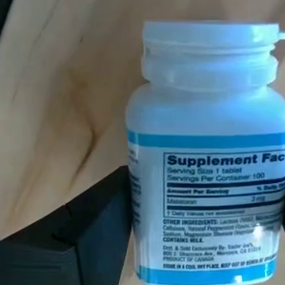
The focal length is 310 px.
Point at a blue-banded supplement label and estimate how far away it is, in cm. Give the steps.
Pixel: (209, 176)
Edges: (133, 209), (281, 209)
Size in pixels = 281 - 133 = 148 px
Real size ≈ 4.2 cm
Depth = focal length · real size / size in pixels = 310 · 4.2 / 148 = 8.8 cm
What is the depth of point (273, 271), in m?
0.09
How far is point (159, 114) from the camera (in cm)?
8.0
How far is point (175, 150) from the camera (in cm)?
8.0
